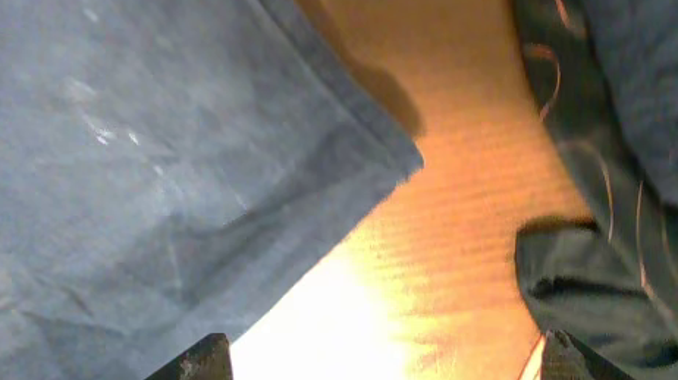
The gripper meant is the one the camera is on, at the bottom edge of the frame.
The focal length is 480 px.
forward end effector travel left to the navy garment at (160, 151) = 11.8 cm
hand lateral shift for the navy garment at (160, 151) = Left by 9.5 cm
